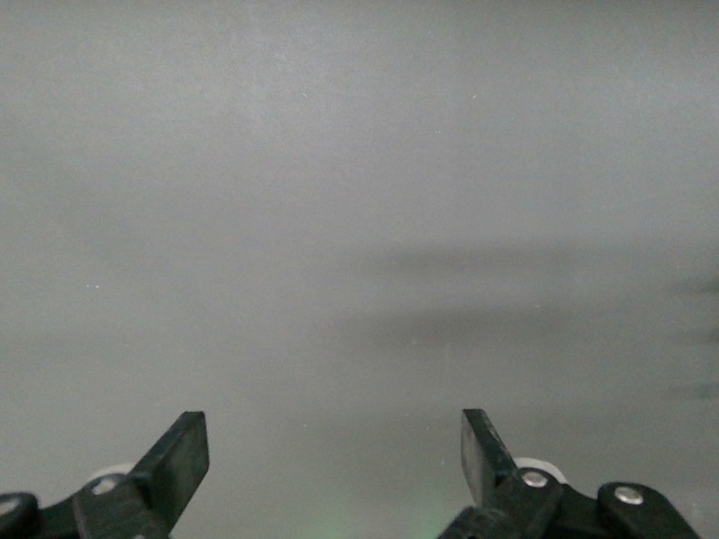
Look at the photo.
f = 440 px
- the point at (x=246, y=466) observed depth (cm): 60
- the point at (x=290, y=358) camera range (cm): 55
- the point at (x=337, y=475) vs the point at (x=51, y=26) nearer: point at (x=51, y=26)
- line length the point at (x=289, y=366) to the point at (x=694, y=40) (cm): 58
- spatial distance the point at (x=337, y=475) to the point at (x=290, y=358) (cm): 19
